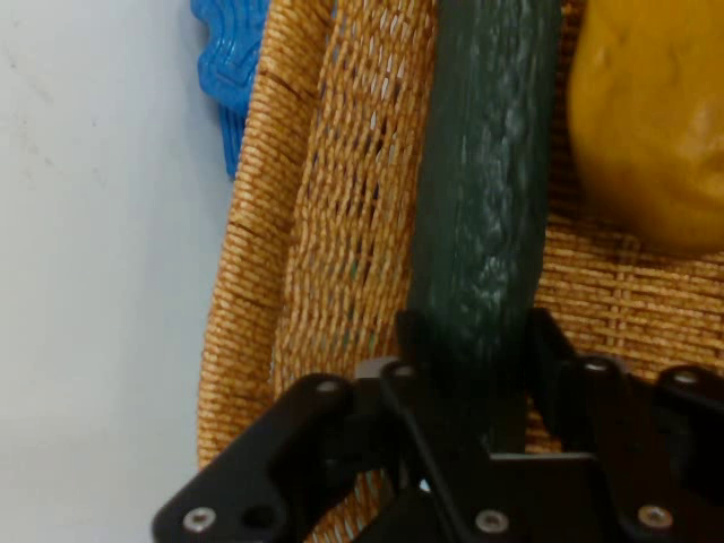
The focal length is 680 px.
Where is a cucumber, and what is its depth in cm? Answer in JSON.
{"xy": [479, 240], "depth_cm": 17.8}
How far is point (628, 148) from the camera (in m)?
0.17
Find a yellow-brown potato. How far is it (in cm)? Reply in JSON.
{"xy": [647, 78], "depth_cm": 17.3}
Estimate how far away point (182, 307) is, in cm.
38.8
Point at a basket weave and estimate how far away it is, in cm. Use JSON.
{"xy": [312, 282], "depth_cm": 22.3}
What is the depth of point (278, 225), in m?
0.21
